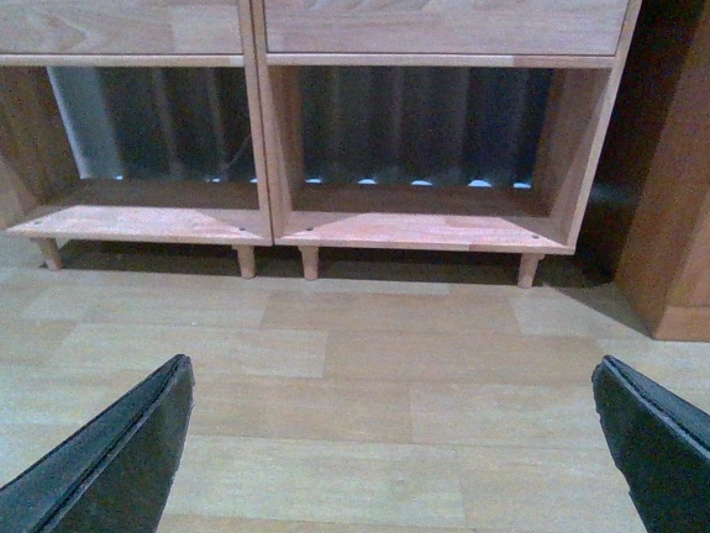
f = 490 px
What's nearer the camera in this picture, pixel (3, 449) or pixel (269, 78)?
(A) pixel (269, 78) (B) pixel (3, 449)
B
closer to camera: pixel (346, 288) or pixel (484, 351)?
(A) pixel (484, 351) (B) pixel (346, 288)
A
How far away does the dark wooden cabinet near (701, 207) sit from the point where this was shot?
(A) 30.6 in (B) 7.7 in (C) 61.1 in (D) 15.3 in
A
